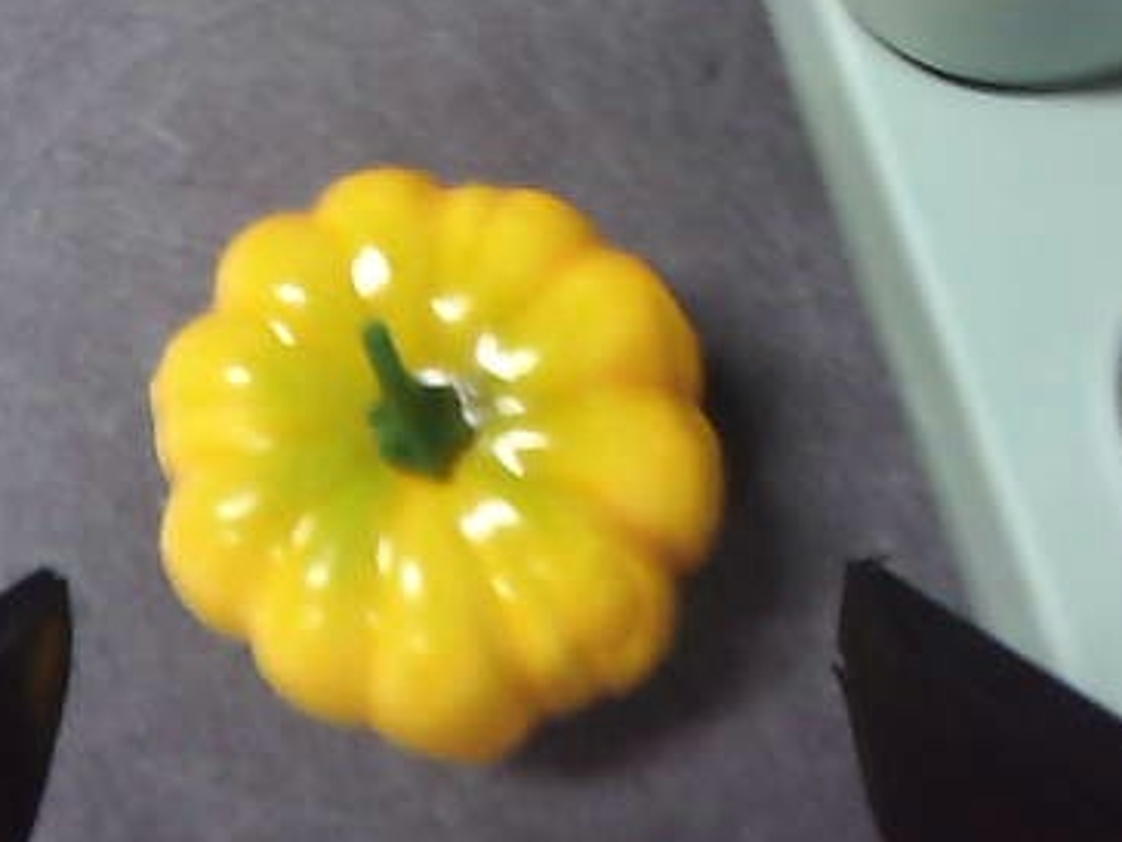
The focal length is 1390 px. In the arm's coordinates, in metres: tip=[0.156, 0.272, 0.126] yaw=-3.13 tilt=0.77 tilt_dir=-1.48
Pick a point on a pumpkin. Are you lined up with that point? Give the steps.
Pumpkin: at (436, 454)
Where the gripper would land if lowered vertically: (490, 689)
Error right in the picture ≈ -0.007 m
Error up in the picture ≈ 0.028 m
Picture right, in the arm's axes = (cos(yaw), sin(yaw)) = (cos(-3.13), sin(-3.13)) = (-1.000, -0.012)
Picture up, in the arm's axes = (-sin(yaw), cos(yaw)) = (0.012, -1.000)
Move = error right × picture right + error up × picture up = -0.007 × (-1.000, -0.012) + 0.028 × (0.012, -1.000) = (0.007, -0.028) m
Goal = tip + move = (0.156, 0.272) + (0.007, -0.028) = (0.163, 0.244) m
Distance to move = √(0.007² + (-0.028)²) = 0.029 m
Lined up (within 0.02 m)? 0.029 ≥ 0.02, so no
